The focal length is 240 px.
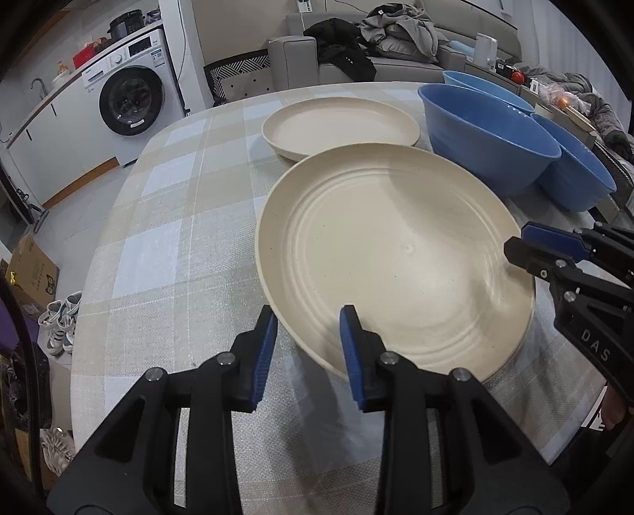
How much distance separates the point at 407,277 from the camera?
0.548ft

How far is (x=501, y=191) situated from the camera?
0.187m

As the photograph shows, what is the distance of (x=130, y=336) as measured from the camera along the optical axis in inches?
6.66

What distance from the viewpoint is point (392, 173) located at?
209 millimetres

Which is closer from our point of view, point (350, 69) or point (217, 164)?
point (217, 164)

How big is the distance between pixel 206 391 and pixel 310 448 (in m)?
0.101

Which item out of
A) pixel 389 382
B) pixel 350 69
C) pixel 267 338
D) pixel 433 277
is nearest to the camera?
pixel 389 382

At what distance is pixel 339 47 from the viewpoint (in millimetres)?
1321

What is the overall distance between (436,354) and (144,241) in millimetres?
305

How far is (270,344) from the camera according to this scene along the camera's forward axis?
0.329ft

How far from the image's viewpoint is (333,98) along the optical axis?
1.179 feet

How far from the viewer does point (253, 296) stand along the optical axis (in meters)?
0.187

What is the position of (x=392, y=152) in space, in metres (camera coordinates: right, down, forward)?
(0.078, -0.096, 0.205)

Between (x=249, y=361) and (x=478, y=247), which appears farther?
(x=478, y=247)

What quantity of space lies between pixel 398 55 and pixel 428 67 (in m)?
0.306

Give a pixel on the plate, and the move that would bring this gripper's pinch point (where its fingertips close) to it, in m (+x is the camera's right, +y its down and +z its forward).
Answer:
[396,254], offset (0.067, -0.035, 0.046)

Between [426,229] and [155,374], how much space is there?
0.206 meters

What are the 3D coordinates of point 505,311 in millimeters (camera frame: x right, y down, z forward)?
(141, 41, 128)
